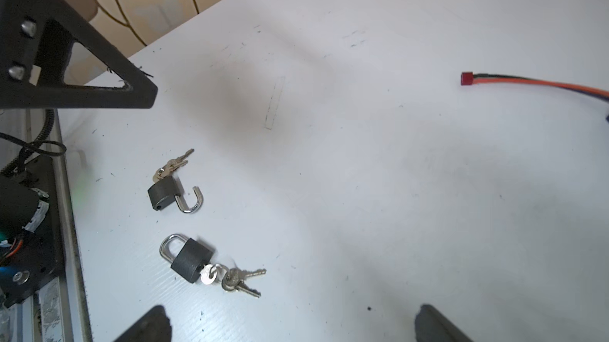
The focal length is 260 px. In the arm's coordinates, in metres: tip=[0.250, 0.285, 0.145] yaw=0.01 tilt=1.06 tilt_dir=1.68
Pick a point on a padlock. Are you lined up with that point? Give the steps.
Padlock: at (195, 254)
Going straight down, the gripper lands at: (321, 338)
Offset right in the image ≈ -0.118 m
Offset up in the image ≈ 0.067 m
Image right, in the arm's axes = (cos(yaw), sin(yaw)) = (cos(0.01), sin(0.01)) = (1.000, 0.010)
Image up, in the arm's axes = (-sin(yaw), cos(yaw)) = (-0.010, 1.000)
Move = offset right · image right + offset up · image up = -0.118 · (1.000, 0.010) + 0.067 · (-0.010, 1.000) = (-0.119, 0.066) m
Goal = tip + move = (0.250, 0.285) + (-0.119, 0.066) = (0.131, 0.351) m
Length of the move = √((-0.119)² + 0.066²) = 0.136 m
Lined up (within 0.02 m)? 0.136 ≥ 0.02, so no
